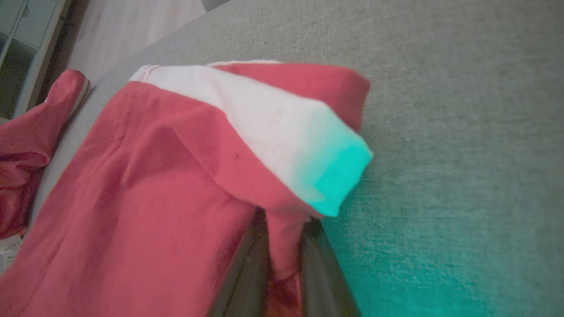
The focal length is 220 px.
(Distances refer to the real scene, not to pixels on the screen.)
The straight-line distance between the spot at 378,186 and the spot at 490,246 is 0.04 metres.
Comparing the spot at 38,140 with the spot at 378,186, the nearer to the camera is the spot at 378,186.
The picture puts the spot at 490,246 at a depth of 0.07 metres.
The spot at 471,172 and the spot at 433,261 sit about 0.04 metres from each other.
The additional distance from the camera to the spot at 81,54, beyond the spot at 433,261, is 1.38 metres.
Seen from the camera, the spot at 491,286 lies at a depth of 0.07 metres.
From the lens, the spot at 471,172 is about 0.08 metres away.
